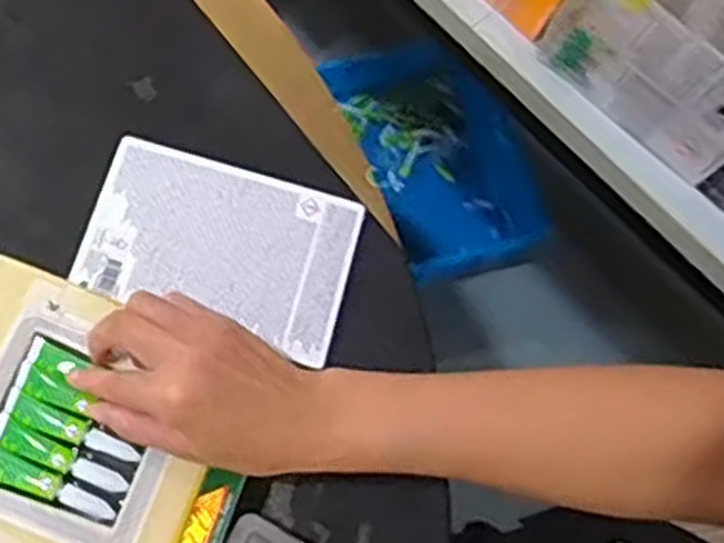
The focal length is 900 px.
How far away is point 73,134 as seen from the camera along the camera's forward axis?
1.909 feet

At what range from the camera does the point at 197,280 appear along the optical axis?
569mm

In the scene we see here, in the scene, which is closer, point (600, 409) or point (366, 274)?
point (600, 409)

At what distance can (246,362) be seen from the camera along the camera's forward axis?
1.528 feet

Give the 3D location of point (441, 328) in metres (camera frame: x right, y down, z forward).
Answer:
(0.112, 0.082, 1.356)

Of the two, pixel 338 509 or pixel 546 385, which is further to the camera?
pixel 338 509

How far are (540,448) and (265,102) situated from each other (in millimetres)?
302

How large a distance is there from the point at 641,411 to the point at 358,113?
111.0 centimetres

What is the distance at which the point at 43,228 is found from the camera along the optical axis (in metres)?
0.553

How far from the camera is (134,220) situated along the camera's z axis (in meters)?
0.567

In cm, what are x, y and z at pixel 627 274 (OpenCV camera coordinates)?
(38.6, 0.2, 140.9)

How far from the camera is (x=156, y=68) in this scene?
60.4cm

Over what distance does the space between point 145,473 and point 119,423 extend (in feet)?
0.112

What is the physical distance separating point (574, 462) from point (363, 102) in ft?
3.652

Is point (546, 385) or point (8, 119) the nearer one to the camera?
point (546, 385)

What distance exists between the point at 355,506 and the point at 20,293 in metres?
0.237

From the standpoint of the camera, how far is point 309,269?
58.1 centimetres

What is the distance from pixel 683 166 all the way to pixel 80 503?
1.460 ft

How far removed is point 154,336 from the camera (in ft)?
1.505

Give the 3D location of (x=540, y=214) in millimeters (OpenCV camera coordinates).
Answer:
(267, -89, 1435)

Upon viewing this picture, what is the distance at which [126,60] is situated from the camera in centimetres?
60.5
